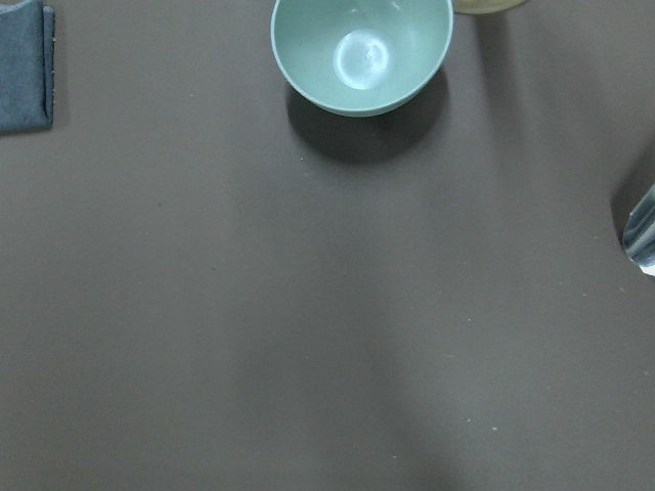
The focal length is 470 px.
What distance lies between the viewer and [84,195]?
0.429m

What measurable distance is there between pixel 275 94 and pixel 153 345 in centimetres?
24.1

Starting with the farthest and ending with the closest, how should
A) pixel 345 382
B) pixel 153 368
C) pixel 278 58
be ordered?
pixel 153 368, pixel 345 382, pixel 278 58

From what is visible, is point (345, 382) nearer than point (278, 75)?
Yes

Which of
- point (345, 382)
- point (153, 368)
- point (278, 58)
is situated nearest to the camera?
point (278, 58)

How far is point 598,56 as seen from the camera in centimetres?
37.3

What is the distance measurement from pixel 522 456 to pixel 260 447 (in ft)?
0.666

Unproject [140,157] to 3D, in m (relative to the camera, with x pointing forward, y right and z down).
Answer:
(0.424, -0.169, -0.078)

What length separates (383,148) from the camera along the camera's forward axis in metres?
0.392

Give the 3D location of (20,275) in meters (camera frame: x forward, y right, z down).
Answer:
(0.432, -0.282, 0.029)

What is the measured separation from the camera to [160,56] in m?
0.431

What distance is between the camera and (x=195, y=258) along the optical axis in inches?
16.05

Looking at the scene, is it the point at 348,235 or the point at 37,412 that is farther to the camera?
the point at 37,412

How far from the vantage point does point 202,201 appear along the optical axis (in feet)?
1.350

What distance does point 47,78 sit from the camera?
0.442 m

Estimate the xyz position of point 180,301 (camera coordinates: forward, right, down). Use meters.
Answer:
(0.407, -0.127, 0.049)

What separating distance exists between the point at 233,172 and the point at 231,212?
35mm

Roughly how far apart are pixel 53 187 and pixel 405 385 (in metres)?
0.359

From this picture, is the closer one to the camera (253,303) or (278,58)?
(278,58)

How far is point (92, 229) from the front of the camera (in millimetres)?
425

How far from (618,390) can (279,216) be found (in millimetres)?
292

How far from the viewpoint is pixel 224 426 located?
1.282 feet

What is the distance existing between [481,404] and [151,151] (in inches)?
13.72
